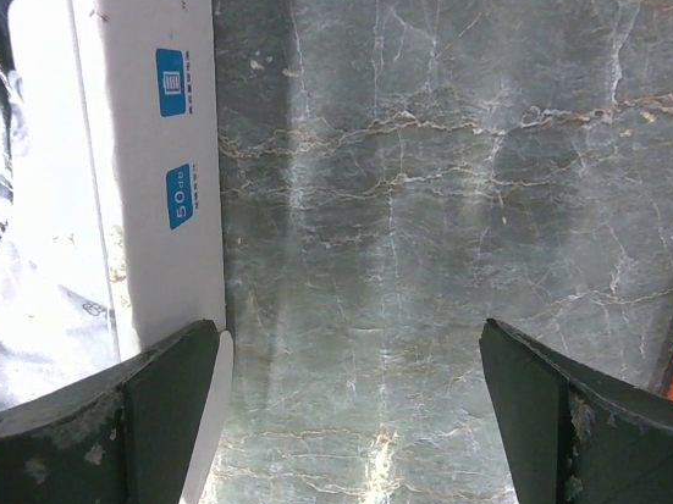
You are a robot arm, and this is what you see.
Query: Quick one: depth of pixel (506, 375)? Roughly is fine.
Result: roughly 12 cm
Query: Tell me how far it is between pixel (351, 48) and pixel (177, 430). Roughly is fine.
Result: roughly 12 cm
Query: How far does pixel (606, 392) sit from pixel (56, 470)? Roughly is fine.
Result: roughly 9 cm
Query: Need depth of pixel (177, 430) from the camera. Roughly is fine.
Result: roughly 12 cm
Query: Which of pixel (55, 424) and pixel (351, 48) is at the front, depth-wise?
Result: pixel (55, 424)
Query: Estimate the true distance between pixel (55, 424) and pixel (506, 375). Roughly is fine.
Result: roughly 10 cm
